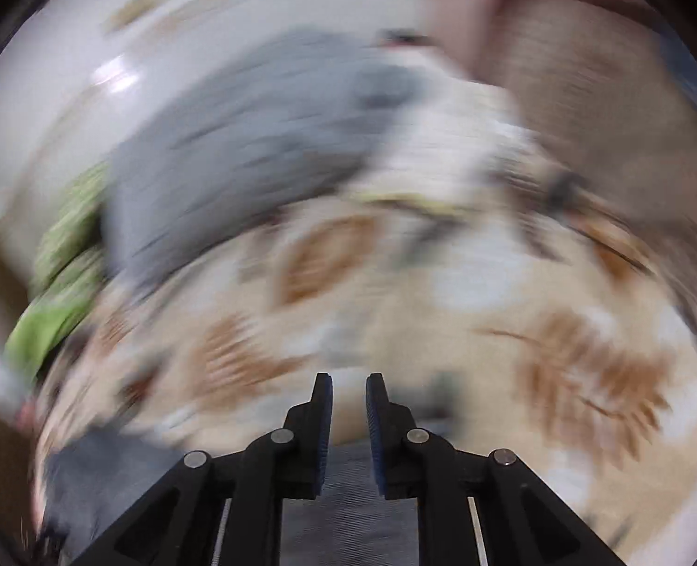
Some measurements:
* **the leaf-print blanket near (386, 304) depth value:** 240 millimetres
